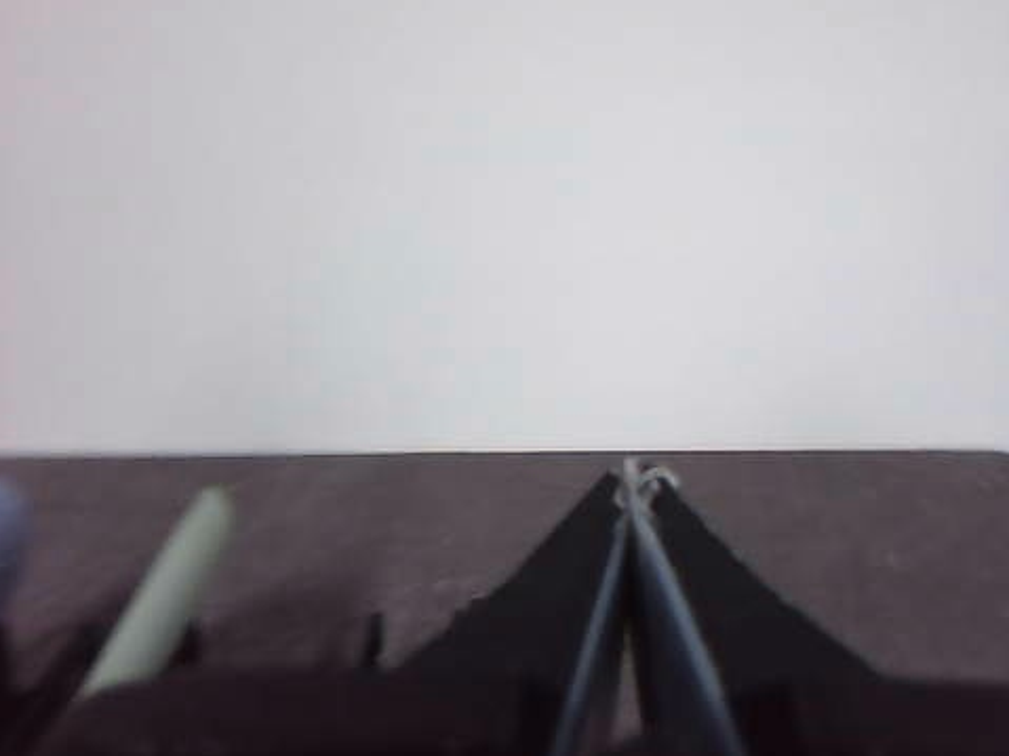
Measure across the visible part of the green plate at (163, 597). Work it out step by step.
Actual span ≈ 3.3 cm
Opposite edges: (140, 586), (194, 618)
Span in the image = √((194 - 140)² + (618 - 586)²) = 63 px
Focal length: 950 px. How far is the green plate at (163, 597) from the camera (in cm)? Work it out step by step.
Depth = focal length × actual span / span in the image = 950 × 3.3 / 63 = 49.8 cm
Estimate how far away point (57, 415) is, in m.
0.886
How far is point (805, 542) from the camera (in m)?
0.787
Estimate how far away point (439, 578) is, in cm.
73.7
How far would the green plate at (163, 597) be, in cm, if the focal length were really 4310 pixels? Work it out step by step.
Depth = focal length × actual span / span in the image = 4310 × 3.3 / 63 = 225.8 cm
